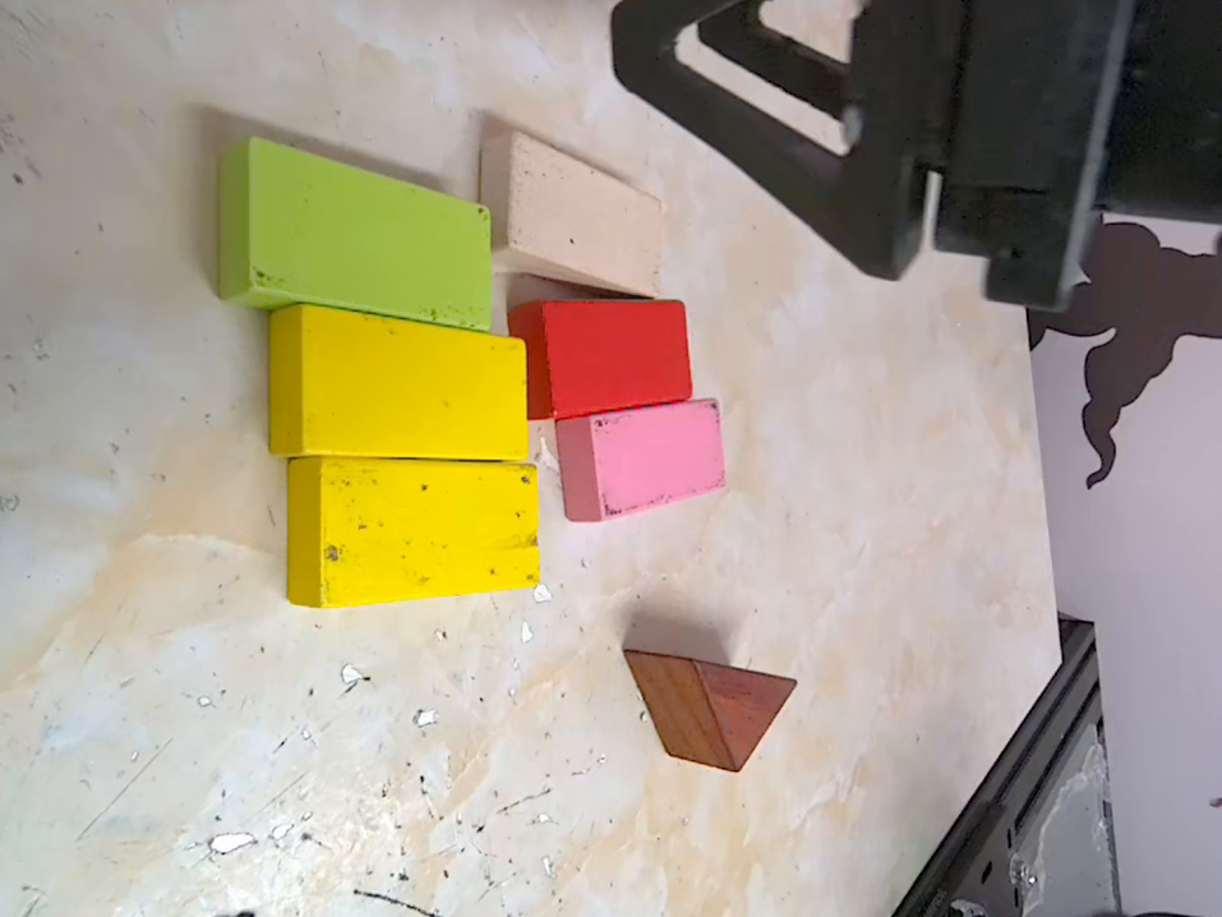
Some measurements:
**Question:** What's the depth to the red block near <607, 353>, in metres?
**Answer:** 0.244

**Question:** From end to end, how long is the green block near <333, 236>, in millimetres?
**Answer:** 60

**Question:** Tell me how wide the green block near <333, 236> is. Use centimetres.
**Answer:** 2.9

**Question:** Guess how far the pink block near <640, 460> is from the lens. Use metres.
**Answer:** 0.254

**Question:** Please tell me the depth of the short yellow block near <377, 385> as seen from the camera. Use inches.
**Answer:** 7.4

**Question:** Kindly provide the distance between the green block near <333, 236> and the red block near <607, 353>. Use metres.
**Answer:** 0.084

